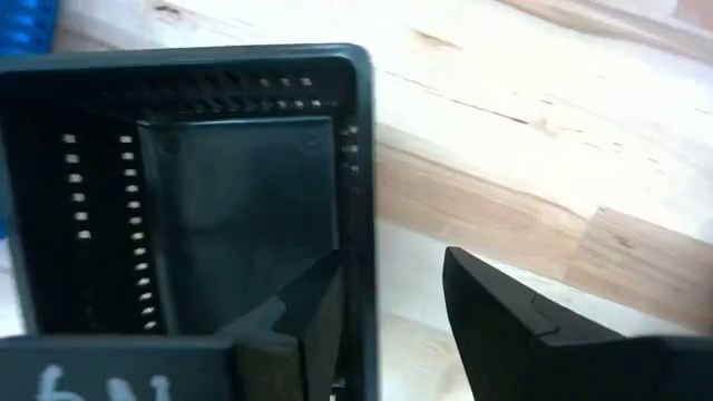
Input: Say how far the tool tip is from the blue basket at 26,26. Give it in m. Tell me briefly.
Output: approx 0.177 m
